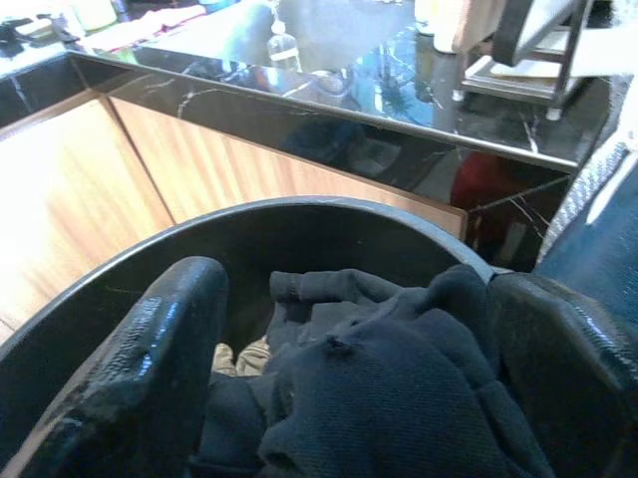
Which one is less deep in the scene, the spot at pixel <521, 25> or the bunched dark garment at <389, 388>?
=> bunched dark garment at <389, 388>
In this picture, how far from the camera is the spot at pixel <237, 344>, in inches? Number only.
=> 14.2
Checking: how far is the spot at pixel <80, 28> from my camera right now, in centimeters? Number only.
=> 98.7
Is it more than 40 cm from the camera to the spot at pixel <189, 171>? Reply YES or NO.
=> YES
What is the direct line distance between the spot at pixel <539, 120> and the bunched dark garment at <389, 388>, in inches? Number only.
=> 15.2
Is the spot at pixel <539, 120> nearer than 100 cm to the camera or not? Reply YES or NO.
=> YES
